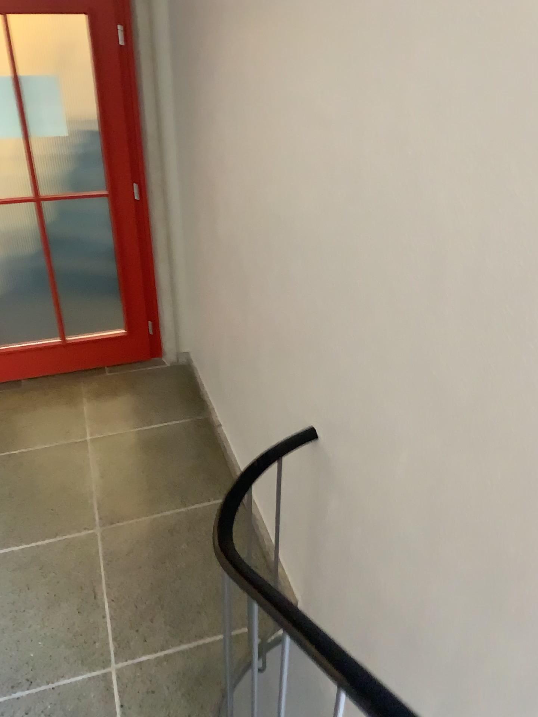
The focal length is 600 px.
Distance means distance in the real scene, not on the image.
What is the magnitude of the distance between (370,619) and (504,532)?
74cm

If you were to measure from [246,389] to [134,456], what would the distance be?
0.93m

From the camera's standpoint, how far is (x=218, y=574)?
2.44 meters

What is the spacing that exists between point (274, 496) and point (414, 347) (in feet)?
3.50

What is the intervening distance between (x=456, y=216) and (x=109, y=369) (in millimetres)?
3119

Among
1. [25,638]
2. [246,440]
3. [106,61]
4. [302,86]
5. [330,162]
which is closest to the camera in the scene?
[330,162]

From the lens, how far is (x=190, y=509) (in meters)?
2.76

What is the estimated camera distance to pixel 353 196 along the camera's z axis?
1.33 metres

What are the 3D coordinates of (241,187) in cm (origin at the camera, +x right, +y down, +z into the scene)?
(-11, -62, 218)

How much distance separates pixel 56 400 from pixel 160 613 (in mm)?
1649

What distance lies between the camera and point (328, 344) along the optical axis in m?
1.60

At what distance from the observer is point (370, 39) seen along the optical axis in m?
1.17

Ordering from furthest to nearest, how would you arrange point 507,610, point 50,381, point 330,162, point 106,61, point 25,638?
point 50,381 > point 106,61 > point 25,638 > point 330,162 > point 507,610

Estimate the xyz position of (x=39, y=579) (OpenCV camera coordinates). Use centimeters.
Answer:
(-93, 90, 242)

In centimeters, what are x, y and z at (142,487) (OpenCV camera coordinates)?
(-61, 63, 289)

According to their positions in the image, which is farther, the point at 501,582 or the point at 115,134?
the point at 115,134

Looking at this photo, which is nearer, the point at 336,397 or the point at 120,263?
the point at 336,397

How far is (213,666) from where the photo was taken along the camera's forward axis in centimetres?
215

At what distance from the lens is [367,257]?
131 cm

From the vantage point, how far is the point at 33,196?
10.6 feet

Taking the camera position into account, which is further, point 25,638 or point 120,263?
point 120,263

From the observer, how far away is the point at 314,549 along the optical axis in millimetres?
1967

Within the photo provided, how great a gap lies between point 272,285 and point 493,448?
113 centimetres
